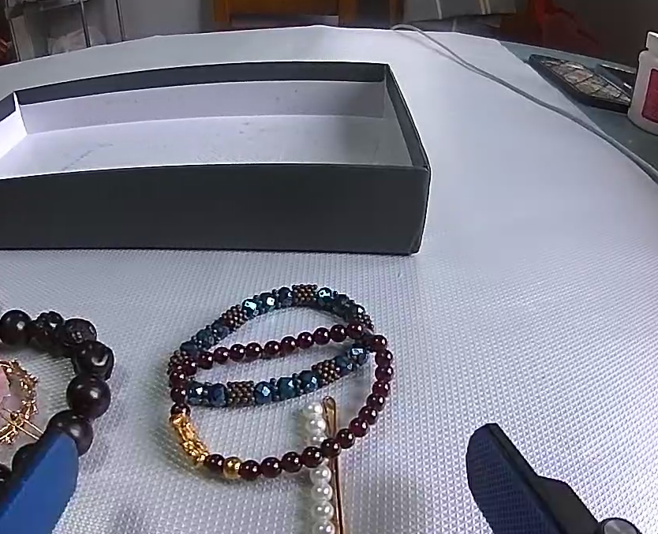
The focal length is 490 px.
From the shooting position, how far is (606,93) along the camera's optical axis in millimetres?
427

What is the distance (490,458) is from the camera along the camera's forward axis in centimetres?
9.8

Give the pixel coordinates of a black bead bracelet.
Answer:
(1,402)

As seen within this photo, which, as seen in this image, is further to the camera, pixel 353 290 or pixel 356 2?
pixel 356 2

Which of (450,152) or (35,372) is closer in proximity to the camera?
(35,372)

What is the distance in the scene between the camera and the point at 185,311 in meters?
0.175

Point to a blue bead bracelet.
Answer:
(274, 347)

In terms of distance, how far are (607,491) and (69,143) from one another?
1.195 ft

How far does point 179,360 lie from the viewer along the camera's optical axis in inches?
5.82

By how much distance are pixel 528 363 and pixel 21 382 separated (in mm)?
175

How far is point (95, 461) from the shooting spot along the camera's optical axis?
0.122m

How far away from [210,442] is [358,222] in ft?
0.343

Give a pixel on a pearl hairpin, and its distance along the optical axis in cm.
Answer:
(325, 497), 11.5 cm

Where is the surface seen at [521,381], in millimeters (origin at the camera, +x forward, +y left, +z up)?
(153, -66, -37)

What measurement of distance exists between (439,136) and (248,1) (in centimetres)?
111.4

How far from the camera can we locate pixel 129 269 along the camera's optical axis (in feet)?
0.640

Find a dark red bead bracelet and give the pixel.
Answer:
[313, 406]

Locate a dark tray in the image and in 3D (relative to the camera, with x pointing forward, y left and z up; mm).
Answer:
(581,79), at (460, -286, 210)

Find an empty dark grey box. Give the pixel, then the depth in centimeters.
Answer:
(155,221), 19.6 centimeters

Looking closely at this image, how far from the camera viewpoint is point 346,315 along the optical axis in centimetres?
17.1

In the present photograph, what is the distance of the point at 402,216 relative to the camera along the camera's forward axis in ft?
0.632

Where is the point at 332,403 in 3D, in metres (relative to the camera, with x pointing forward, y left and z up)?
(0.141, -0.002, -0.040)

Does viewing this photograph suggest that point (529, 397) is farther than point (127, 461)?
Yes
